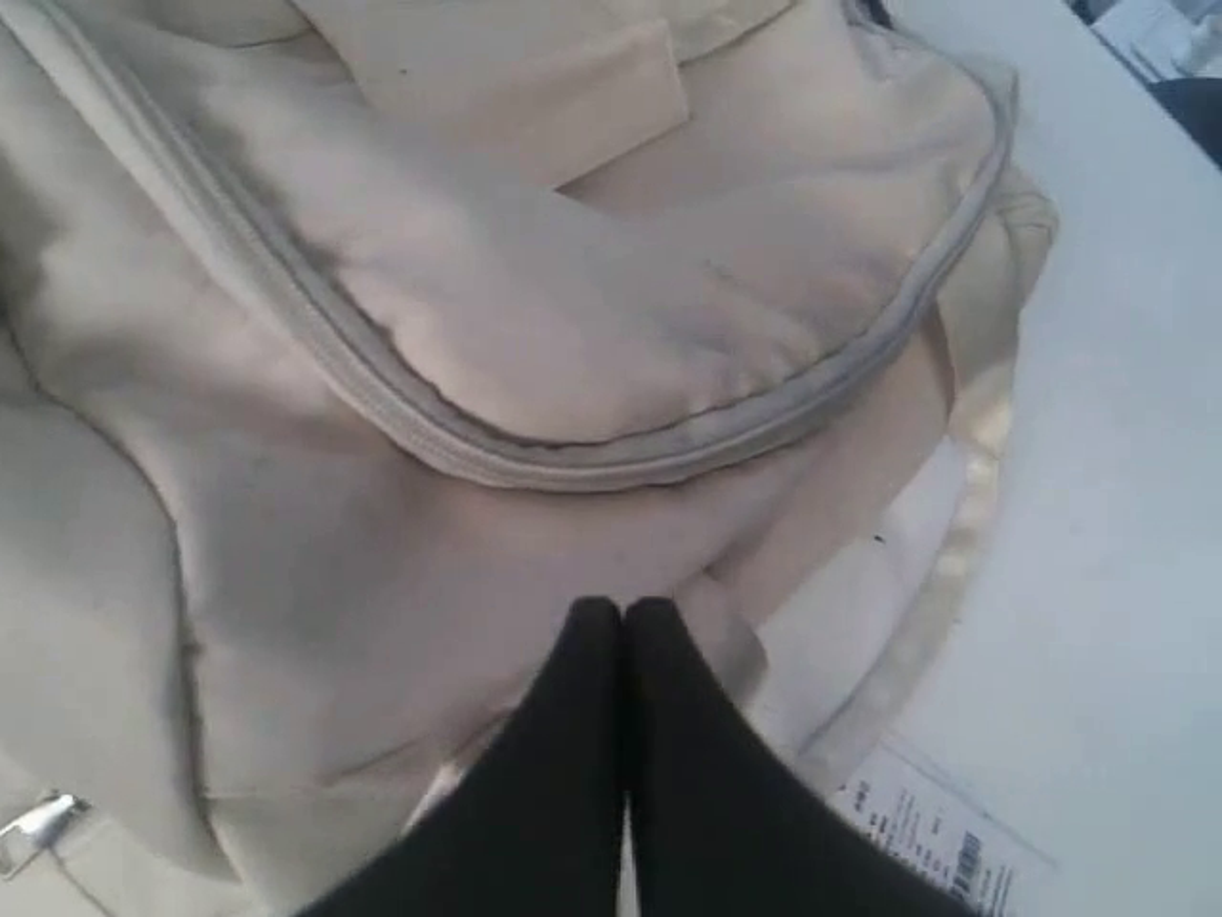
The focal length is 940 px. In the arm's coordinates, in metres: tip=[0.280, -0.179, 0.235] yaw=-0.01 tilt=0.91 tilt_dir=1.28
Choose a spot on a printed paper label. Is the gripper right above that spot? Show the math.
Printed paper label: at (936, 831)
Spot straight below the gripper: (379, 835)
Offset right in the picture ≈ 0.223 m
Offset up in the picture ≈ 0.009 m
Picture right, in the arm's axes = (cos(yaw), sin(yaw)) = (cos(-0.01), sin(-0.01)) = (1.000, -0.010)
Picture up, in the arm's axes = (-sin(yaw), cos(yaw)) = (0.010, 1.000)
Move = offset right × picture right + offset up × picture up = 0.223 × (1.000, -0.010) + 0.009 × (0.010, 1.000) = (0.223, 0.007) m
Target = tip + move = (0.280, -0.179) + (0.223, 0.007) = (0.503, -0.172) m
Distance to move = √(0.223² + 0.007²) = 0.223 m
Lined up (within 0.02 m)? 0.223 ≥ 0.02, so no
